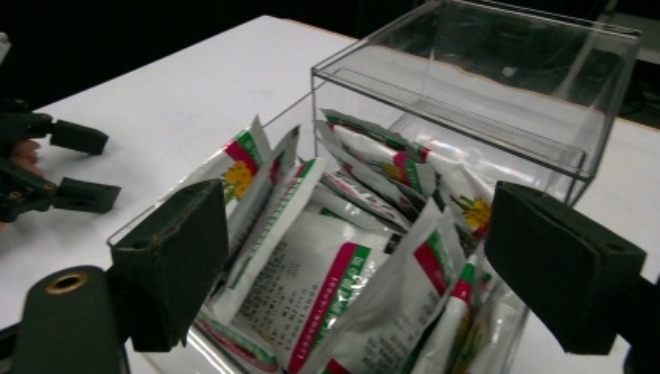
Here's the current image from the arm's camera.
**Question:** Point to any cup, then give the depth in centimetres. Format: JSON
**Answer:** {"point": null, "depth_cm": null}

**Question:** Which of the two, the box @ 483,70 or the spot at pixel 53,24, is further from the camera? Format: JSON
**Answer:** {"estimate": "spot at pixel 53,24"}

